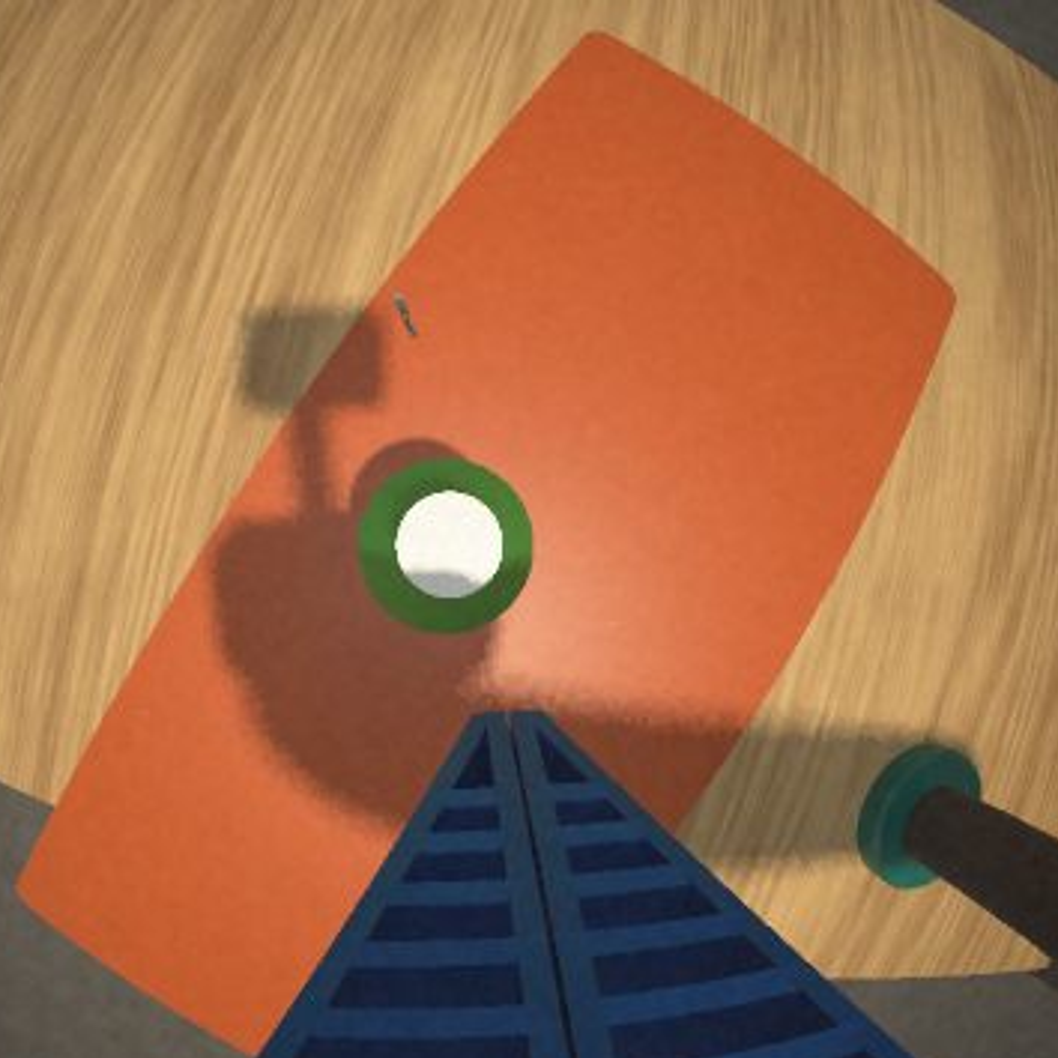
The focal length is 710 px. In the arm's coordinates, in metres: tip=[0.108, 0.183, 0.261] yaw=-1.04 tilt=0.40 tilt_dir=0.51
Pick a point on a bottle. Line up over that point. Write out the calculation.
Bottle: at (446, 545)
Going straight down, the gripper lands at: (454, 617)
Gap right in the picture: about -0.006 m
Gap up in the picture: about 0.035 m
Picture right, in the arm's axes = (cos(yaw), sin(yaw)) = (cos(-1.04), sin(-1.04)) = (0.506, -0.862)
Picture up, in the arm's axes = (-sin(yaw), cos(yaw)) = (0.862, 0.506)
Move = gap right * picture right + gap up * picture up = -0.006 * (0.506, -0.862) + 0.035 * (0.862, 0.506) = (0.027, 0.023) m
Goal = tip + move = (0.108, 0.183) + (0.027, 0.023) = (0.135, 0.206) m
Distance to move = sqrt(0.027^2 + 0.023^2) = 0.035 m
Lined up already (within 0.02 m)? 0.035 >= 0.02, so no
